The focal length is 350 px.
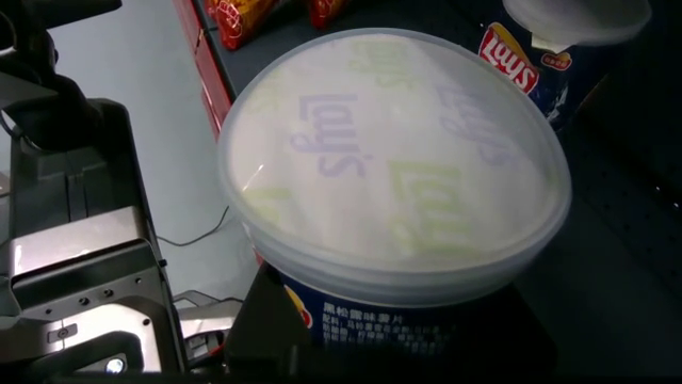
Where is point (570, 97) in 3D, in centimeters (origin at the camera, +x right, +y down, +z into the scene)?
(11.9, -4.9, 17.9)

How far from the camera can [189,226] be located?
123.4cm

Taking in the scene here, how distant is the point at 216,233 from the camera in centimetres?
122.8

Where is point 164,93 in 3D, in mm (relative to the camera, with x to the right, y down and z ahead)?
(-761, -431, 1511)

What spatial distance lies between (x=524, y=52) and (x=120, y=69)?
1.852 meters

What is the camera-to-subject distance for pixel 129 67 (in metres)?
1.591

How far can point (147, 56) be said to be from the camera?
162.2 cm

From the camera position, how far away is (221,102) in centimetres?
42.8

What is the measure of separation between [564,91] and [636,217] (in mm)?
220

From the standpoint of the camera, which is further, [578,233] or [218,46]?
[218,46]

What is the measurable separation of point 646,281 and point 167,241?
1.264m

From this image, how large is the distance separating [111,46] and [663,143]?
2.047 meters

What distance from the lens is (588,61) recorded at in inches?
6.36

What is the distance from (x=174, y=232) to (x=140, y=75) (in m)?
0.815

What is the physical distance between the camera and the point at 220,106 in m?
0.431

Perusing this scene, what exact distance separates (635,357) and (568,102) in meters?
0.232

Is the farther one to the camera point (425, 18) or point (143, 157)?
point (143, 157)

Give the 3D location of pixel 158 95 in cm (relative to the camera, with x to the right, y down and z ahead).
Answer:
(-78.8, -42.1, 151.0)

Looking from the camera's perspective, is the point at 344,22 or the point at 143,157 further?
the point at 143,157

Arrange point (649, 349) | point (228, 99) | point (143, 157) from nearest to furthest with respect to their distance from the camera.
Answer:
point (649, 349)
point (228, 99)
point (143, 157)

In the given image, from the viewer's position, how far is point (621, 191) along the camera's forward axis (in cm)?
32.0

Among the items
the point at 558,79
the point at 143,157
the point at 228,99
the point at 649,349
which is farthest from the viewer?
the point at 143,157

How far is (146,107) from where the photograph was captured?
4.864ft
